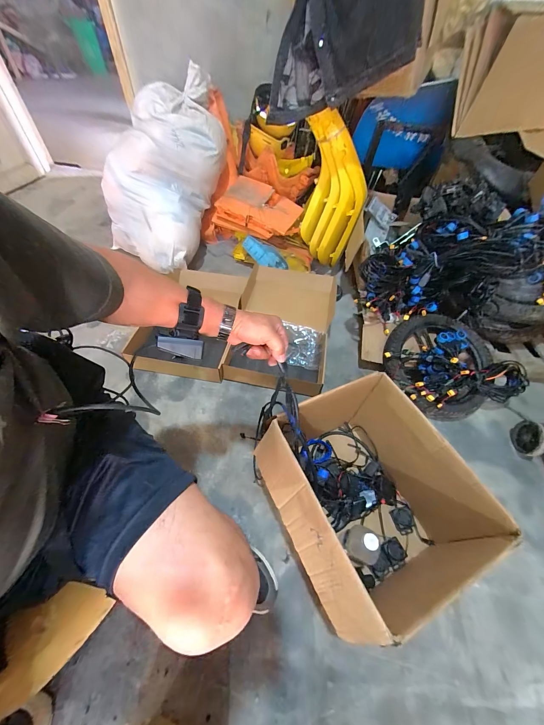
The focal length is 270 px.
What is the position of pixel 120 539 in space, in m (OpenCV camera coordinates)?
(-0.173, 0.201, 0.307)

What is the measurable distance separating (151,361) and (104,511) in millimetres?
670

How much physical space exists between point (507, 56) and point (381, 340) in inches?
36.46

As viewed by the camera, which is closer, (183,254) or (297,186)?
(183,254)

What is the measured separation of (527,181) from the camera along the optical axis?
946 millimetres

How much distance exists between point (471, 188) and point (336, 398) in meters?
0.86

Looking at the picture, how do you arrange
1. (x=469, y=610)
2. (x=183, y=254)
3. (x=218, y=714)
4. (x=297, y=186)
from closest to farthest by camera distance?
(x=218, y=714) < (x=469, y=610) < (x=183, y=254) < (x=297, y=186)

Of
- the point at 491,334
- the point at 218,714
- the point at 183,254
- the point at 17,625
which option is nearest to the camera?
the point at 17,625

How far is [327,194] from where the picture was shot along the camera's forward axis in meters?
1.19

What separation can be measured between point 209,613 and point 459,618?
0.72 meters

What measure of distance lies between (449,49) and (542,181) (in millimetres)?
729

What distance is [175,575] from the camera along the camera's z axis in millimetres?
280

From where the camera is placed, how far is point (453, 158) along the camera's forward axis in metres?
1.04

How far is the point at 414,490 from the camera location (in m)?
0.73

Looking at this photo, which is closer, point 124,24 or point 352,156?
point 352,156

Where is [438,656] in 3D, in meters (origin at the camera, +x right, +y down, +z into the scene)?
(0.362, 0.639, 0.586)

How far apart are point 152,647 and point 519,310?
1.36m

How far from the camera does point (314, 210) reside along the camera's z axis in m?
1.25

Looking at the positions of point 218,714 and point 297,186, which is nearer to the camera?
point 218,714

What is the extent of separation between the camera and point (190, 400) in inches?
36.40

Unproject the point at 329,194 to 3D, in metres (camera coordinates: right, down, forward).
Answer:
(0.254, -0.742, 1.191)

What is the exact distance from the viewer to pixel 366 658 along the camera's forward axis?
580 millimetres

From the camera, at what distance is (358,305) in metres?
1.11
